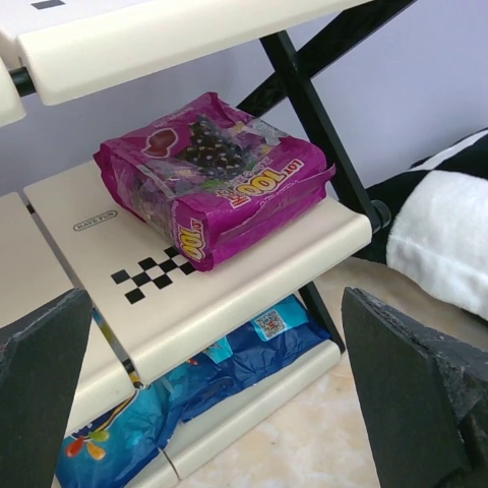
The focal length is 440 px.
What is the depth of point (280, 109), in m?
0.58
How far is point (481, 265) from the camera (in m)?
0.47
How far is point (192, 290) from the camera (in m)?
0.33
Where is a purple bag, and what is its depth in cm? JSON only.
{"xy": [206, 172], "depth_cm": 35.3}
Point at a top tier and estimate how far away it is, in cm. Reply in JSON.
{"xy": [86, 45], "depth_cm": 15.8}
